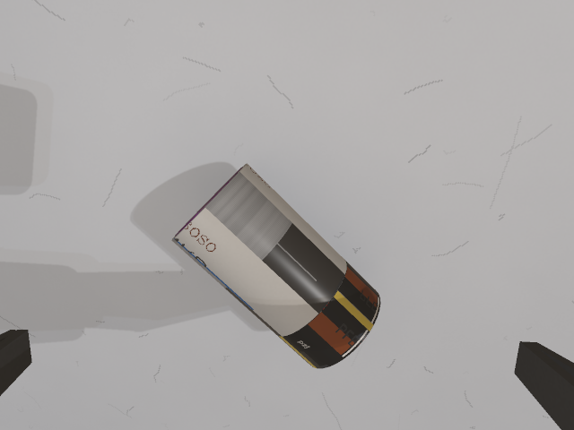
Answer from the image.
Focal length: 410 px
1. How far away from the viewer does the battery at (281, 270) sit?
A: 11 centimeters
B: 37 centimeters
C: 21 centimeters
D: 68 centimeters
A
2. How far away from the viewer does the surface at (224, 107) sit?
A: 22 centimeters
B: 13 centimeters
B
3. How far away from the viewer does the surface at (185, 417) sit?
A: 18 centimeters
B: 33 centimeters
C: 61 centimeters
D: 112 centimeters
A
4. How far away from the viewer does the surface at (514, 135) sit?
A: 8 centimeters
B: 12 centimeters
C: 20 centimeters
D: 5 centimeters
B
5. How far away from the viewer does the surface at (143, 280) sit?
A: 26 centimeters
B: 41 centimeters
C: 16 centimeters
C
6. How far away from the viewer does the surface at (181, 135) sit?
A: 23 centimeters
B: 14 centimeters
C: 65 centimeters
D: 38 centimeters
B
